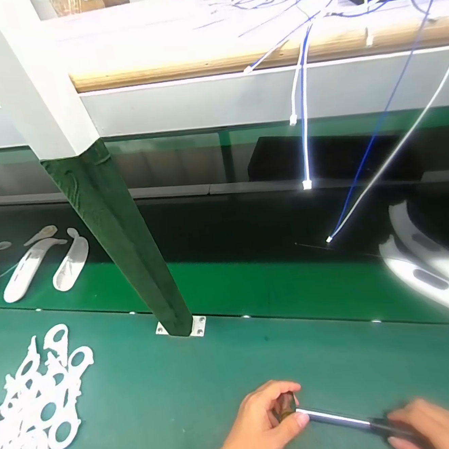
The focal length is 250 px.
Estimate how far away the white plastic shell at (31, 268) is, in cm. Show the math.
Opposite edges: (53, 238), (4, 300)
Real size ≈ 21.3 cm
Size in pixels = sqrt((53 - 4)^2 + (300 - 238)^2) = 79 px
Depth = focal length * real size / size in pixels = 250 * 21.3 / 79 = 67.4 cm
